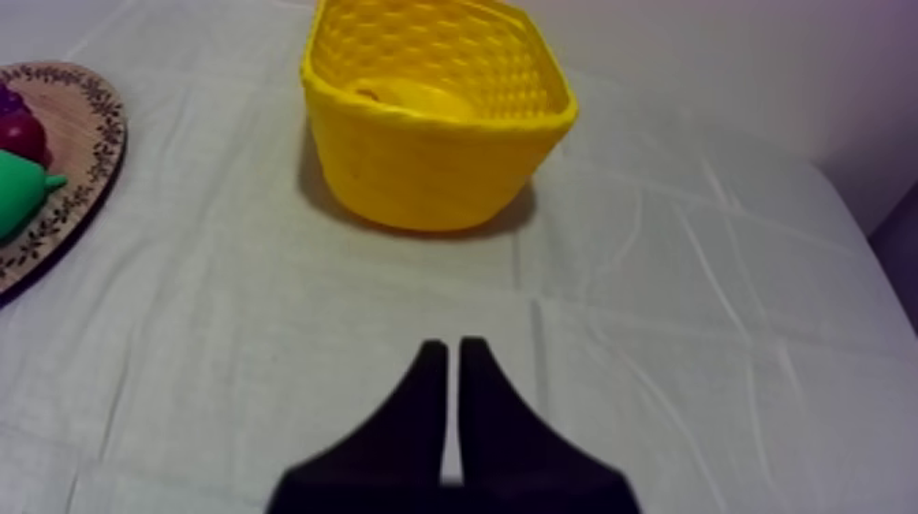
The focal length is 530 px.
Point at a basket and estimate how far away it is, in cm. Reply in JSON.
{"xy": [424, 179], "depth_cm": 31.4}
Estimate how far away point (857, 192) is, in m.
0.747
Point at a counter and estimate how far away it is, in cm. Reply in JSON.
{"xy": [712, 301], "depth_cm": 40.8}
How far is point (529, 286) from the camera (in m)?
0.360
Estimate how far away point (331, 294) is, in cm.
30.9
